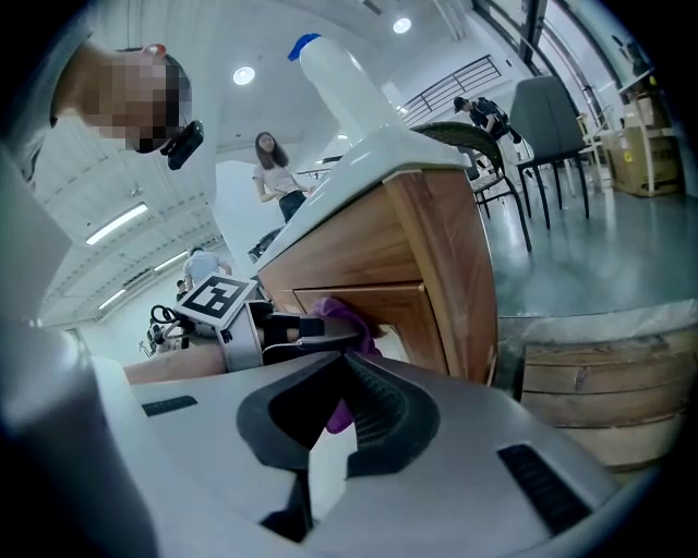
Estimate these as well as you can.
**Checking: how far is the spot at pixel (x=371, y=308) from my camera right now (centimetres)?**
16.4 cm

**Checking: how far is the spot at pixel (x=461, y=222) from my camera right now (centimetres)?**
15.6 cm

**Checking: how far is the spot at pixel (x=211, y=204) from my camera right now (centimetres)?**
254.5 cm

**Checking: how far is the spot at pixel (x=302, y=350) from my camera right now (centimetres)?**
14.1 cm

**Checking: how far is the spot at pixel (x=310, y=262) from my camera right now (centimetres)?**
21.1 cm

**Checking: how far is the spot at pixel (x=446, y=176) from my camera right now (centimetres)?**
14.8 cm

